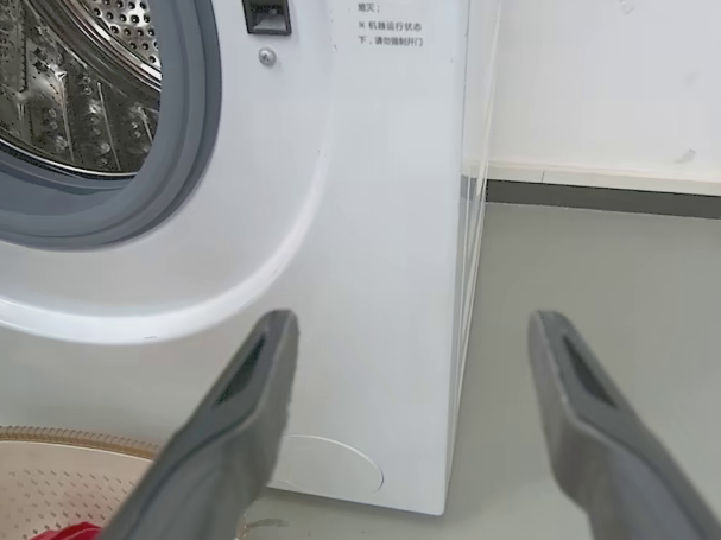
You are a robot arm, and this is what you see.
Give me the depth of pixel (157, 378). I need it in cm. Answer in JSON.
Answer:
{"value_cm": 49.1}
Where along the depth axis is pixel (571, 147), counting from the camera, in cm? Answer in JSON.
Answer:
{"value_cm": 89.9}
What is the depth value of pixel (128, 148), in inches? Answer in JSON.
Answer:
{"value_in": 21.1}
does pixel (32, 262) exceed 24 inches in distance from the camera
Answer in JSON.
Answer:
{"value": false}
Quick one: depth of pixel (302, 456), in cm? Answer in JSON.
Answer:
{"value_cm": 52.3}
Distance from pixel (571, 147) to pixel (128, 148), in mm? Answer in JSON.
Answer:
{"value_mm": 650}
